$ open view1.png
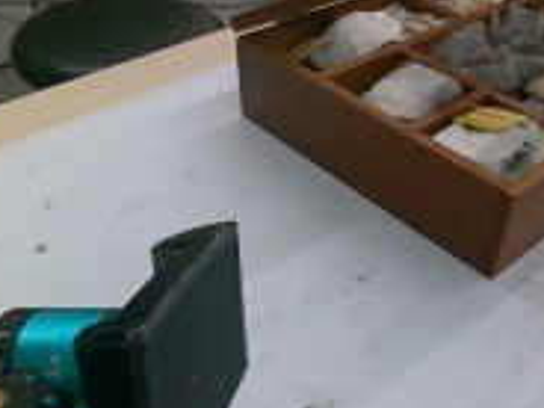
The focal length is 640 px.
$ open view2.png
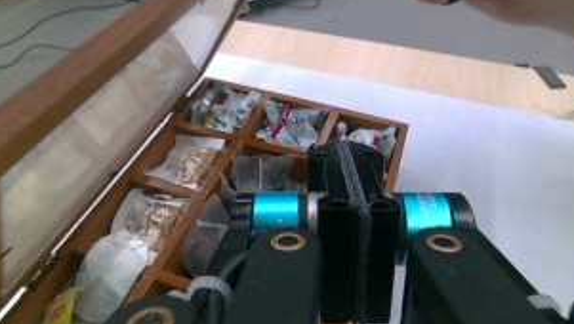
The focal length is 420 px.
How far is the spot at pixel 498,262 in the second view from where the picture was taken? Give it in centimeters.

About 7.6 cm.

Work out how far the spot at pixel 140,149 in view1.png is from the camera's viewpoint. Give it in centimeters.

About 38.5 cm.

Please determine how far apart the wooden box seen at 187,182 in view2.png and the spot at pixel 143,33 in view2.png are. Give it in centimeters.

About 17.4 cm.

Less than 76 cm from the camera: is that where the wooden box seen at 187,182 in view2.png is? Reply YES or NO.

YES.

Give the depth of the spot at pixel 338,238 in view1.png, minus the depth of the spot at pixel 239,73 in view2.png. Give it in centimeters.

-16.8 cm.

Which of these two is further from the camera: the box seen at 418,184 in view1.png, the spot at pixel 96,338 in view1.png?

The box seen at 418,184 in view1.png.

